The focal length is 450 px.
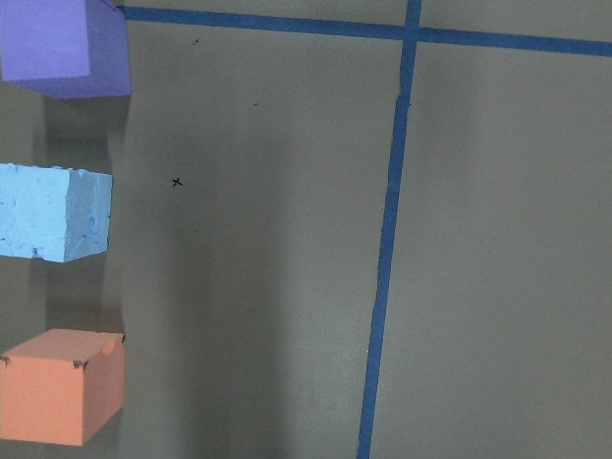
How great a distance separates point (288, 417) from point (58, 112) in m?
0.30

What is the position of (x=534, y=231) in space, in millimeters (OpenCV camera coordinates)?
(171, 1, 339)

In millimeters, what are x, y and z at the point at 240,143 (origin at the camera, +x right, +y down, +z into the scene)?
(-50, -66, 346)

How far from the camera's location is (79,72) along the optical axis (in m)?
0.29

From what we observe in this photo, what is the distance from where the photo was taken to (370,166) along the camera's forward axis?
34.2 cm

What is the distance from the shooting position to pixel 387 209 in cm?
34.4

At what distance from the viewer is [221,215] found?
351 mm

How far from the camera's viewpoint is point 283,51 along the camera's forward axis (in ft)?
1.11

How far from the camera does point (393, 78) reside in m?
0.34

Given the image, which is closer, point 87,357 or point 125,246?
point 87,357

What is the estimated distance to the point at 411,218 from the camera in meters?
0.34

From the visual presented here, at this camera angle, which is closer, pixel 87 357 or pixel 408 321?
pixel 87 357

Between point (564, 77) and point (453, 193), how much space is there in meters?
0.11

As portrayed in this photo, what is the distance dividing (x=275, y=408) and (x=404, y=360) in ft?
0.36

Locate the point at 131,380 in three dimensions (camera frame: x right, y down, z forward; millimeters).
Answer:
(-141, 122, 367)

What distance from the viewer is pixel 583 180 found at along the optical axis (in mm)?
334

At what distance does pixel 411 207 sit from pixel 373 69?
0.350 ft

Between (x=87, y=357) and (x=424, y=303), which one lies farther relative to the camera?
(x=424, y=303)

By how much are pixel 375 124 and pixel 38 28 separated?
0.23m

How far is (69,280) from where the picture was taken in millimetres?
363

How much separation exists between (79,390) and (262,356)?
0.427ft
